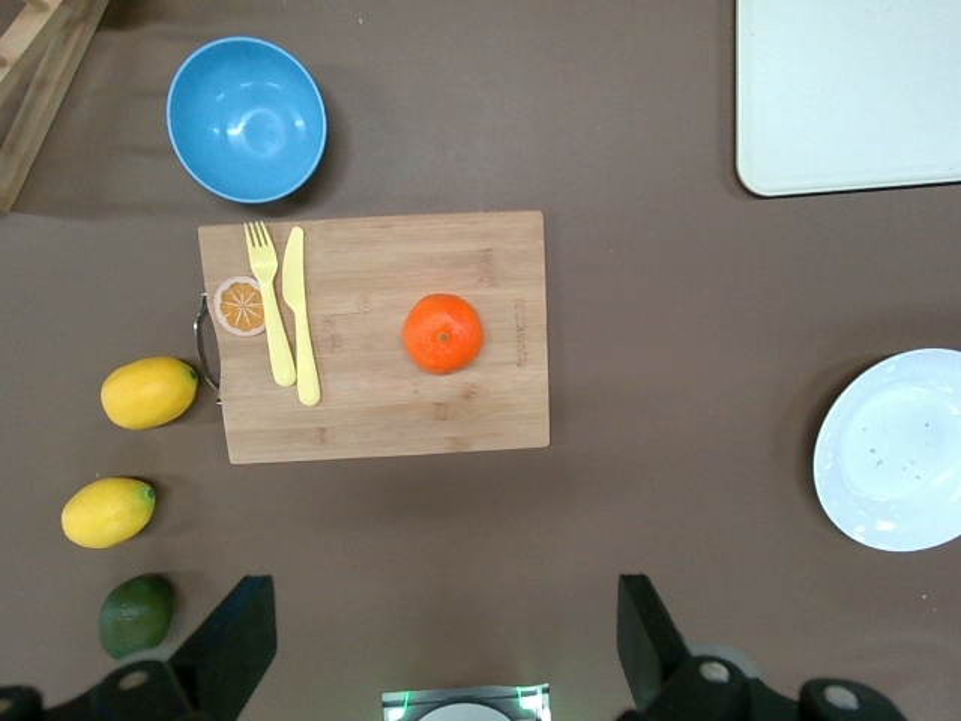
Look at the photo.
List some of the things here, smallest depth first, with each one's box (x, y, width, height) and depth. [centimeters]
1. orange tangerine: [402, 293, 83, 81], 52.1 cm
2. blue bowl: [167, 38, 160, 165], 53.4 cm
3. yellow lemon: [101, 356, 97, 74], 53.8 cm
4. gold fork: [243, 221, 53, 165], 55.2 cm
5. yellow lemon: [62, 478, 93, 70], 55.4 cm
6. orange slice: [213, 276, 53, 60], 56.2 cm
7. white tray: [736, 0, 225, 195], 56.3 cm
8. wooden cutting board: [198, 212, 352, 252], 56.5 cm
9. green lime: [99, 574, 75, 85], 57.6 cm
10. gold knife: [282, 227, 39, 179], 57.7 cm
11. white plate: [814, 348, 147, 203], 62.9 cm

